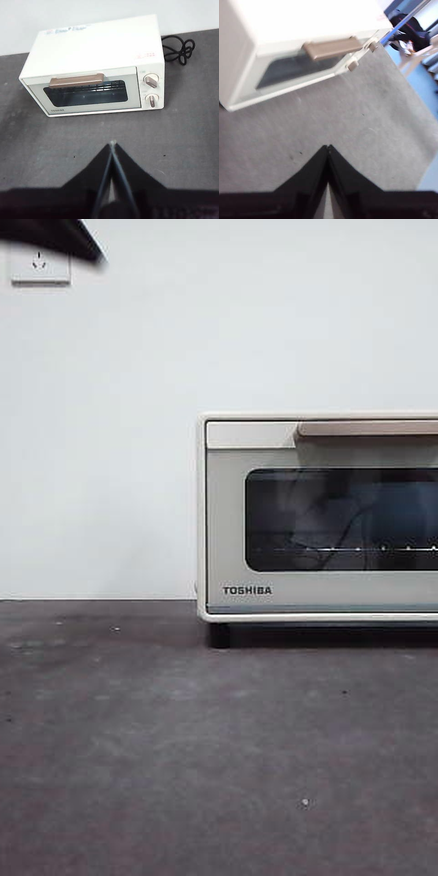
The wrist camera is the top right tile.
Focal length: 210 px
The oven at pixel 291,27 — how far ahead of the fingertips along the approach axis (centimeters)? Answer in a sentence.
Ignoring sideways offset, the oven at pixel 291,27 is ahead of the fingertips along the gripper's pointing direction by 19.4 cm.

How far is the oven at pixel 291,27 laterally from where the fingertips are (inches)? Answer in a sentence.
Centering the tool tip on the oven at pixel 291,27 calls for a sideways translation of 1.9 in left.

